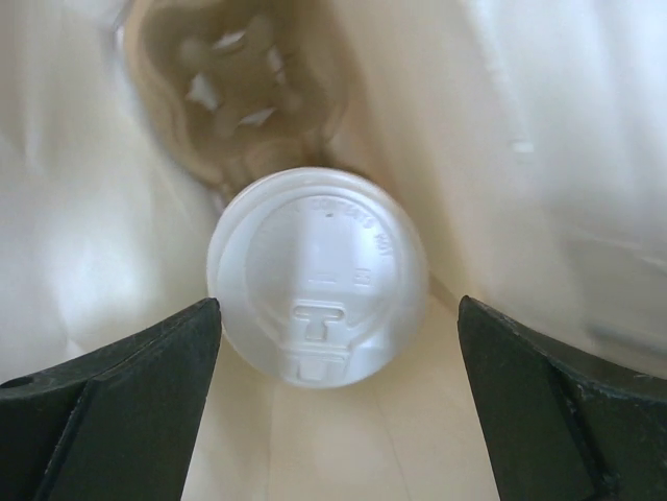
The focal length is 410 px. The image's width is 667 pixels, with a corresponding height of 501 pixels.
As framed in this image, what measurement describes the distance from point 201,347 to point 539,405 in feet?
0.316

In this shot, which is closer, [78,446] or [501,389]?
[78,446]

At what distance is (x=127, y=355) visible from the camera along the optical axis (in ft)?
0.297

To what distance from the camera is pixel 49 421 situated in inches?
2.46

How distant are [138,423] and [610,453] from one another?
9.1cm

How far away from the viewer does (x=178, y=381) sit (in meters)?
0.111

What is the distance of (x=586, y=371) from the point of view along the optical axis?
79mm

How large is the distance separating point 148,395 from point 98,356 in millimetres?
14

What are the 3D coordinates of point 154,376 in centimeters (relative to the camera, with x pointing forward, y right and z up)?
(9.7, -4.5, -2.8)

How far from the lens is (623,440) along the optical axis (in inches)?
2.41

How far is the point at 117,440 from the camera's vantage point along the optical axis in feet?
0.267

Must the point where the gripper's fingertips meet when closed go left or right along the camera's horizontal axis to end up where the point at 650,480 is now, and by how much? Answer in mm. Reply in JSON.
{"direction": "right", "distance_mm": 47}

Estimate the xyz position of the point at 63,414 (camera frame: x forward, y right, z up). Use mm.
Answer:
(66, -45, -26)

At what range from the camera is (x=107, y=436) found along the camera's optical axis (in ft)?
0.256

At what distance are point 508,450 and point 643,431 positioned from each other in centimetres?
5.3

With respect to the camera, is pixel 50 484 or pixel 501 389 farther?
pixel 501 389

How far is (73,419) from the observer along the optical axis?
0.224 ft

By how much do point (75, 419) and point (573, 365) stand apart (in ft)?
0.307

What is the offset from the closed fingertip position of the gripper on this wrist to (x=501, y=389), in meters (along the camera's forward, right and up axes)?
(-0.042, 0.043, -0.017)

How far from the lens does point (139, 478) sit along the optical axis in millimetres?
90

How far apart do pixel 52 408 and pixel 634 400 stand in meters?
0.088

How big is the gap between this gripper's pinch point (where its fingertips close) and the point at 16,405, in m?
0.103

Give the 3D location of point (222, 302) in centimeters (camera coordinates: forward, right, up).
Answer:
(14.7, -4.3, -1.6)
